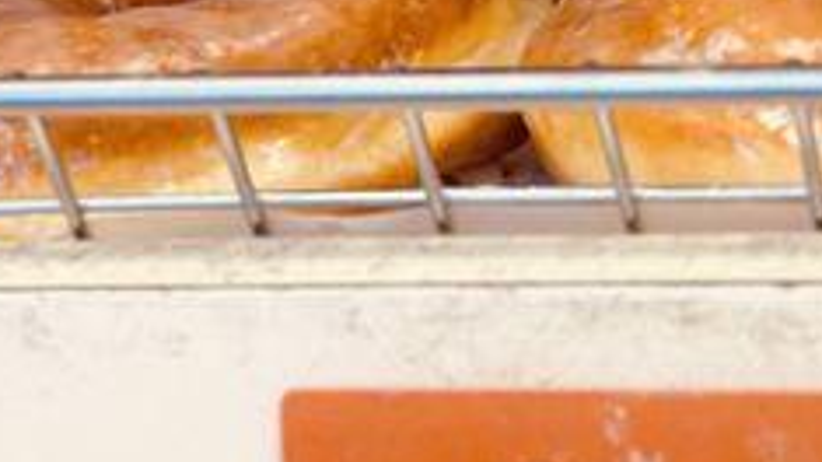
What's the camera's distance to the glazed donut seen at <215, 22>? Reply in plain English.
The image puts the glazed donut seen at <215, 22> at a depth of 531 mm.
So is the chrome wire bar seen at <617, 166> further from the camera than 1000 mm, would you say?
Nope
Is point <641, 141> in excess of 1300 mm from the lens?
Nope
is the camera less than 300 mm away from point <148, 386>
Nope
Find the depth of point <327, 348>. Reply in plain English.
The distance from the camera to point <327, 348> is 488 mm.
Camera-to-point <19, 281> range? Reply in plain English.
The camera sees point <19, 281> at a depth of 494 mm.
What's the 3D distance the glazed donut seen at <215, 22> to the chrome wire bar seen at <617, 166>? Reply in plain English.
The straight-line distance between the glazed donut seen at <215, 22> and the chrome wire bar seen at <617, 166> is 80 mm.
